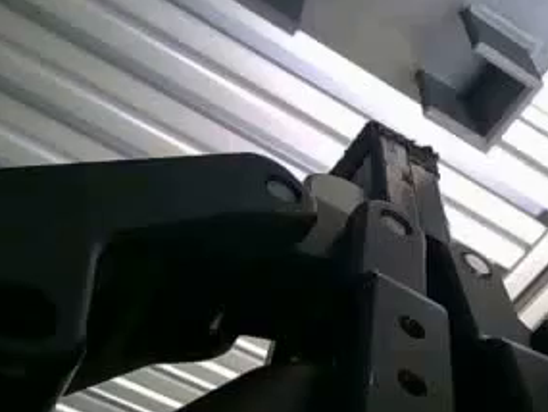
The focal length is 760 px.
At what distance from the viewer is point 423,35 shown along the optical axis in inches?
12.65

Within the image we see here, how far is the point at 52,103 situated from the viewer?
0.36 meters

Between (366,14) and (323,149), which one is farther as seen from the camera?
(323,149)

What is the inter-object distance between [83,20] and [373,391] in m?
0.29

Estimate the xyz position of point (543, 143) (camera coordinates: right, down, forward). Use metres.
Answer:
(0.128, -0.030, 0.351)

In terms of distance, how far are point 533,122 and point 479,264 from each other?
0.25 m

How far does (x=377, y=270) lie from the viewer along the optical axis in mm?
100

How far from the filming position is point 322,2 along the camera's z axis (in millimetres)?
318

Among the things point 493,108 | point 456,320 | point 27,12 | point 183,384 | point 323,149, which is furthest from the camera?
point 183,384

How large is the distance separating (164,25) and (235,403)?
0.912 ft

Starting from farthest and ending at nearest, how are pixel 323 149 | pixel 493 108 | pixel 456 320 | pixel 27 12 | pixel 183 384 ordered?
pixel 183 384
pixel 323 149
pixel 27 12
pixel 493 108
pixel 456 320

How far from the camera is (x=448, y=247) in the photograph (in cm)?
12.0

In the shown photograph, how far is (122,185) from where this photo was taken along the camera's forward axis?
0.315 ft

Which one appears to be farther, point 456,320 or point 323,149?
point 323,149

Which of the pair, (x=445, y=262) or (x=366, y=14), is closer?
(x=445, y=262)

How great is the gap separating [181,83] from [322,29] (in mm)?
70

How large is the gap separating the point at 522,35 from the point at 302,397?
270 millimetres

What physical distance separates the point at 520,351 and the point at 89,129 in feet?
0.99

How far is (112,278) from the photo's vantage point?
9.2 centimetres

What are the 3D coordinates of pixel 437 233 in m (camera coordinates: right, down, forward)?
(0.027, 0.005, 0.124)

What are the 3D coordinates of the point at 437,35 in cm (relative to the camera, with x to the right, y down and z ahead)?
(7.0, -7.3, 32.1)

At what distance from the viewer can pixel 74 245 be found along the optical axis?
0.274 feet

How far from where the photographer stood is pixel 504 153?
1.167ft
